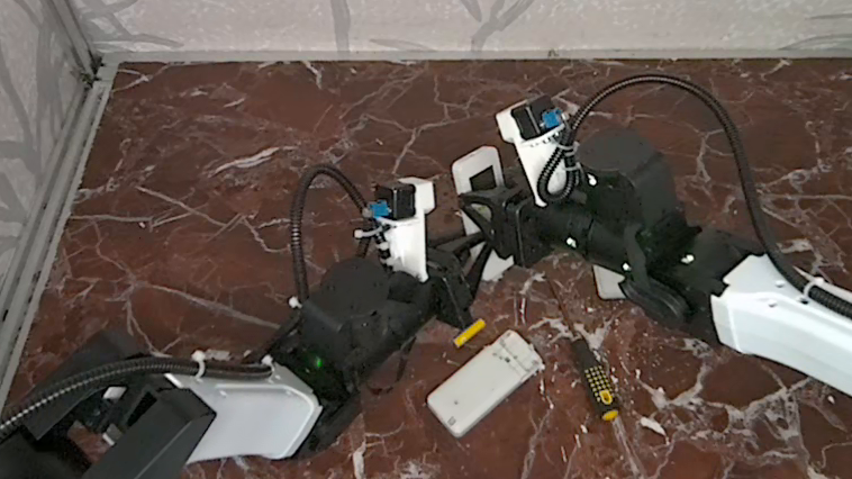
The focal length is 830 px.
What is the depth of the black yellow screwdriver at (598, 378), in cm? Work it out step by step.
Edge pixels: (580, 336), (616, 420)
Real size ≈ 9.9 cm
Apparent size = sqrt((616 - 580)^2 + (420 - 336)^2) = 91 px
Depth = focal length * real size / apparent size = 830 * 9.9 / 91 = 90.3 cm
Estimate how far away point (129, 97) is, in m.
1.22
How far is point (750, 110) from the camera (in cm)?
119.1
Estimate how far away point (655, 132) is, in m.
1.17
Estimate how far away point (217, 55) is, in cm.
127.6
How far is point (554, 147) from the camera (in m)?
0.72
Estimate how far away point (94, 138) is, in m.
1.16
